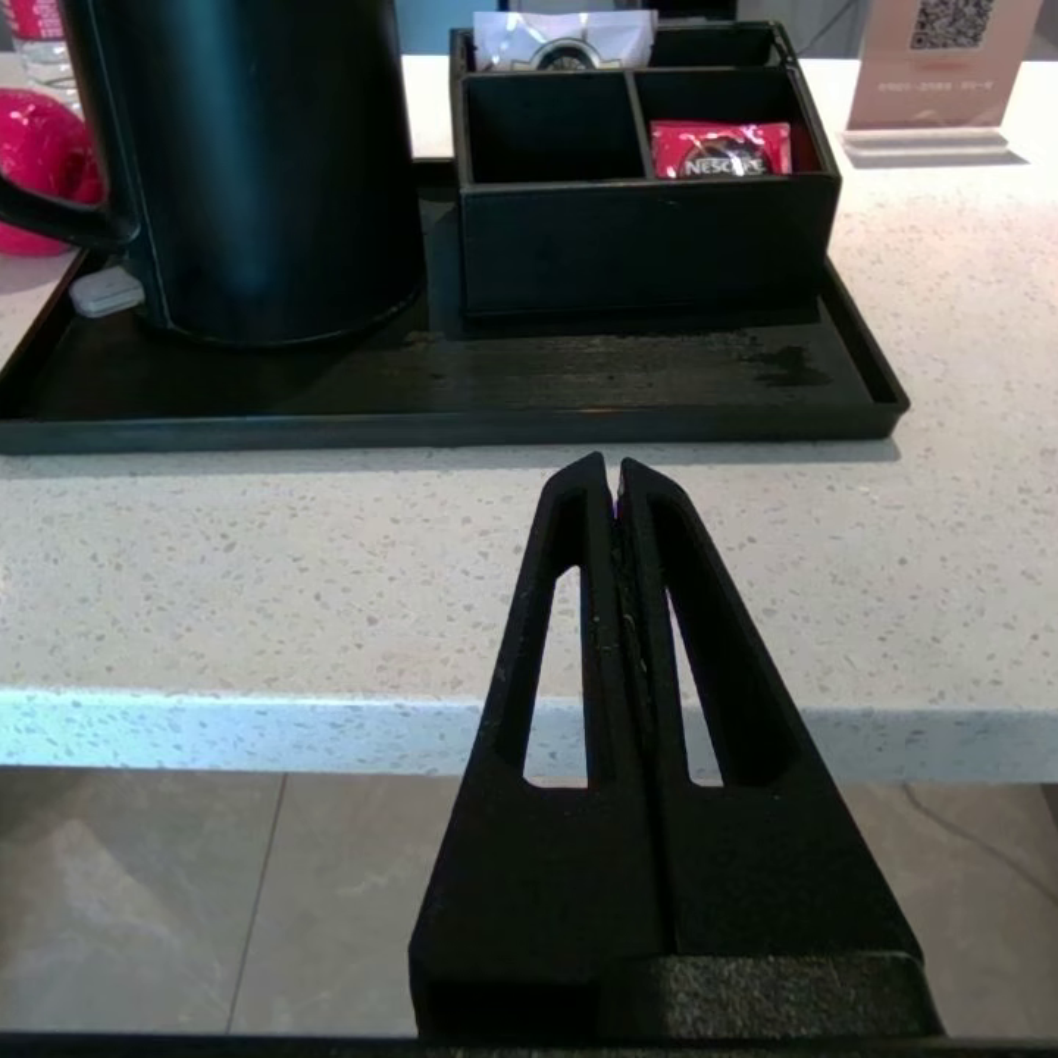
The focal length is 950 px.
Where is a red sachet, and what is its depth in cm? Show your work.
Position in the image: (701, 149)
Edge pixels: (653, 149), (789, 149)
Span in pixels = 789 − 653 = 136 px
True span ≈ 6.4 cm
Distance from the camera = focal length × true span ÷ span in pixels = 950 × 6.4 ÷ 136 = 44.7 cm
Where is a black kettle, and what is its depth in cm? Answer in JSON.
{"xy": [238, 90], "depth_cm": 34.5}
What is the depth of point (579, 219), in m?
0.404
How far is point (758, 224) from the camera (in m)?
0.412
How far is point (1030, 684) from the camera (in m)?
0.290
